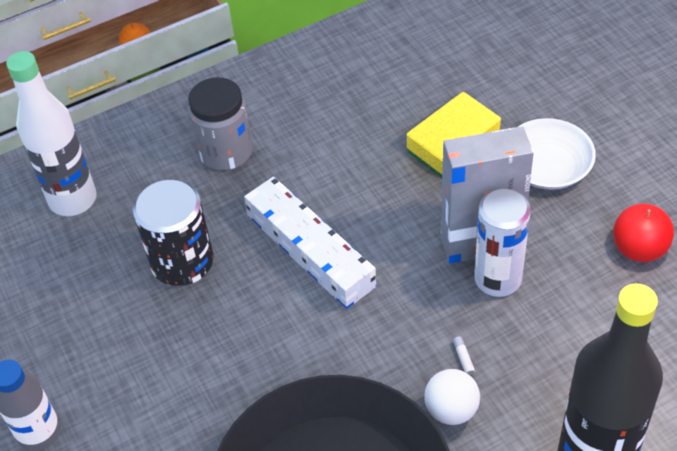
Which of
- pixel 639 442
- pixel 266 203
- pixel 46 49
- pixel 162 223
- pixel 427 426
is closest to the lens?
pixel 639 442

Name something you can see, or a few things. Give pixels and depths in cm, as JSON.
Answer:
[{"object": "battery", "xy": [463, 356], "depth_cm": 124.2}, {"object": "bottle", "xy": [27, 408], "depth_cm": 114.9}]

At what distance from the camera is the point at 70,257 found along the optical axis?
1.36m

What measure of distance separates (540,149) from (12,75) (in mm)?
625

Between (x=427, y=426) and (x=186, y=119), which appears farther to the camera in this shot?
(x=186, y=119)

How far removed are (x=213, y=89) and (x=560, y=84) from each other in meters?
0.45

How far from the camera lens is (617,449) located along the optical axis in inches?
41.66

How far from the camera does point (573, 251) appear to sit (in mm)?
1330

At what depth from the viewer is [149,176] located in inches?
56.45

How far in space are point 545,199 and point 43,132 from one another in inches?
22.99

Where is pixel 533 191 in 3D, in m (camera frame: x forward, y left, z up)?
(1.386, -0.233, 0.041)

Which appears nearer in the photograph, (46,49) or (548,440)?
(548,440)

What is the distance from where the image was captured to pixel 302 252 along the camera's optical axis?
1.31 meters

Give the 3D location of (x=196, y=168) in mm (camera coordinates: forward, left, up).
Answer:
(1437, 176, 70)

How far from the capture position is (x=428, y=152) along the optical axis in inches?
54.87

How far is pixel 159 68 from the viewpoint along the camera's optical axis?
2.80 metres

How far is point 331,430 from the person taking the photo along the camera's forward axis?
120.4 cm

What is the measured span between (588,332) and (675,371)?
0.10 metres
